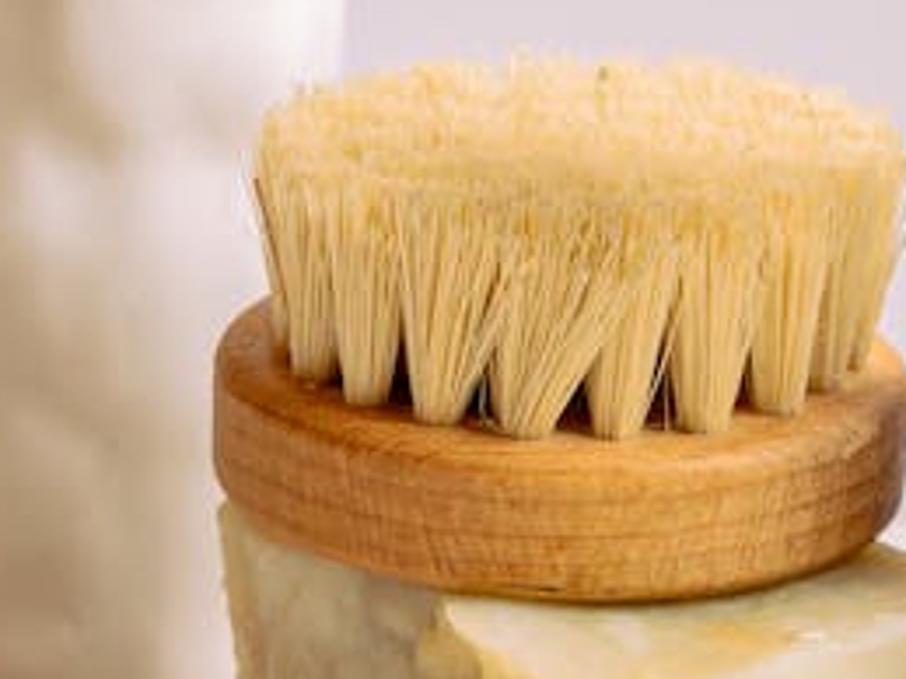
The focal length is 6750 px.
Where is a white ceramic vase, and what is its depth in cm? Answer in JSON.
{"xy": [61, 197], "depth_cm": 71.9}
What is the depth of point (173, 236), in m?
0.722
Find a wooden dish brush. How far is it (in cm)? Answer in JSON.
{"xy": [568, 330], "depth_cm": 64.0}
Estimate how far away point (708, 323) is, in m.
0.644
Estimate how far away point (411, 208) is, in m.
0.646
